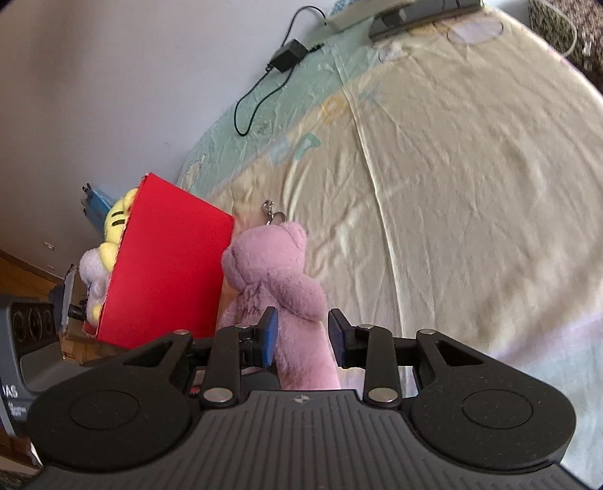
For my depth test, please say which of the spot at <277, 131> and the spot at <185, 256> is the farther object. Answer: the spot at <277, 131>
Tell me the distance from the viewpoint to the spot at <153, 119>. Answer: 657 mm
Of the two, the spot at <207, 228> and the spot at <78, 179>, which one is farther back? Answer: the spot at <78, 179>
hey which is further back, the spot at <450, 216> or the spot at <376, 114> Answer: the spot at <376, 114>
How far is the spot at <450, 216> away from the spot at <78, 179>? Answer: 1225 mm
